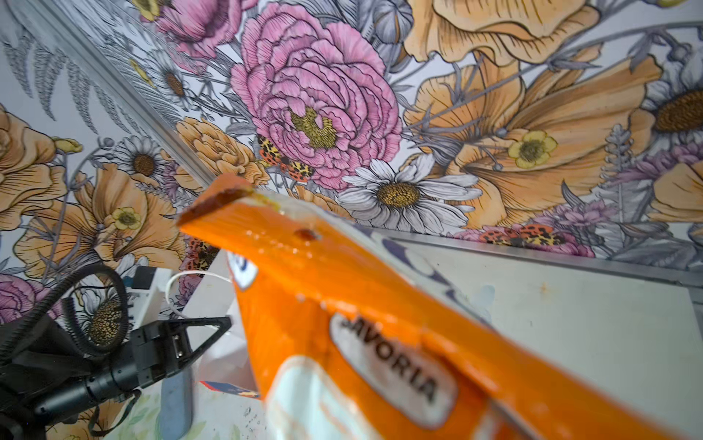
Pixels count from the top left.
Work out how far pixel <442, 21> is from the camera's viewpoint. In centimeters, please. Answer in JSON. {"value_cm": 29.5}
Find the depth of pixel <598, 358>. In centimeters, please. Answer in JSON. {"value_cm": 41.3}
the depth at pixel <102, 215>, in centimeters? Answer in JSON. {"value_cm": 60.6}
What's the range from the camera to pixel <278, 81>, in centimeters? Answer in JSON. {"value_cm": 44.4}
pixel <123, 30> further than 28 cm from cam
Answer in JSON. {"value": true}
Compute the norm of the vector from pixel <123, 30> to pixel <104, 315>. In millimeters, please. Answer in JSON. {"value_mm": 619}
